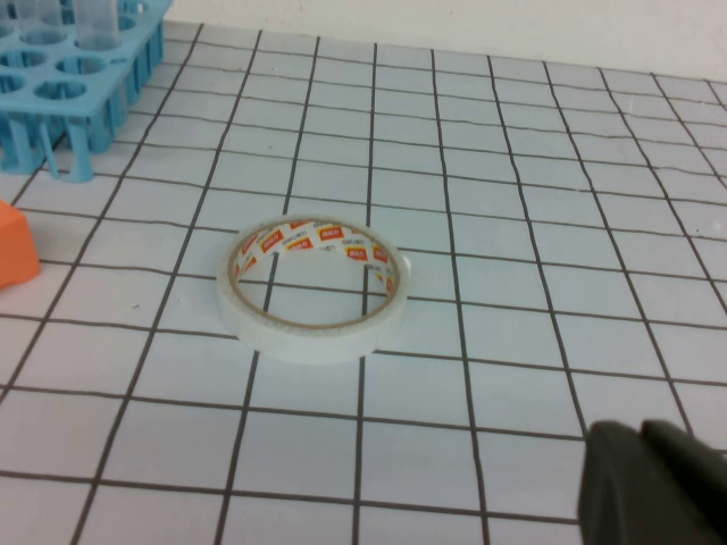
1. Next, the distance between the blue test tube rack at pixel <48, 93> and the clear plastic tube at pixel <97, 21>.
5.9 cm
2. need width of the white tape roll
8.7 cm
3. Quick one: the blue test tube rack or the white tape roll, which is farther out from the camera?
the blue test tube rack
